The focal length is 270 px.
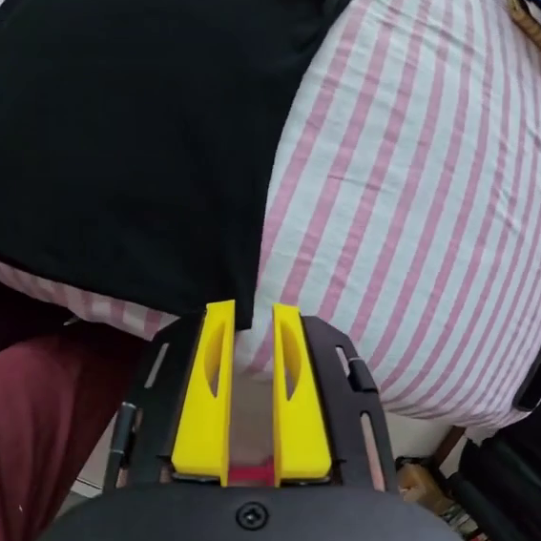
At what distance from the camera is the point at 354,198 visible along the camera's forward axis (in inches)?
9.66

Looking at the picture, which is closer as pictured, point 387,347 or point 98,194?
point 98,194

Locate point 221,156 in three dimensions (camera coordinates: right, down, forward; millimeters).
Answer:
(-41, -99, 220)

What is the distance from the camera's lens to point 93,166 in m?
0.205

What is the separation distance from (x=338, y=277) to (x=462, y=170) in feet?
0.647

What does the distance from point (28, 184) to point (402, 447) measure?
4.892 feet

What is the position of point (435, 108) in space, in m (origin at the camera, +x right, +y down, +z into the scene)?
(0.186, -0.188, 0.242)

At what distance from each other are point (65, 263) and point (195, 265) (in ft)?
0.418

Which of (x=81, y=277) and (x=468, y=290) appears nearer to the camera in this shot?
(x=81, y=277)

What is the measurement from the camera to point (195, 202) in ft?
0.718

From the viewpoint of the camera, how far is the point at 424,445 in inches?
39.18

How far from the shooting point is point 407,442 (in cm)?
99.0

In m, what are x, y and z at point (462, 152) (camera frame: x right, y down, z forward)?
(0.219, -0.142, 0.249)

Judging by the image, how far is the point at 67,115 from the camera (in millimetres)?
198

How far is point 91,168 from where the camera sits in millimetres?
205

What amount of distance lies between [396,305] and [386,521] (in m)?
0.247

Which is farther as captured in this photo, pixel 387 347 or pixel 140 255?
pixel 387 347

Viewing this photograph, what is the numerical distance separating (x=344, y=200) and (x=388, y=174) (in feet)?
0.187

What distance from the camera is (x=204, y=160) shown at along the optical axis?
218 millimetres

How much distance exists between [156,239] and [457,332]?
34.1 centimetres

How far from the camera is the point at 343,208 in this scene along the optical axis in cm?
24.5
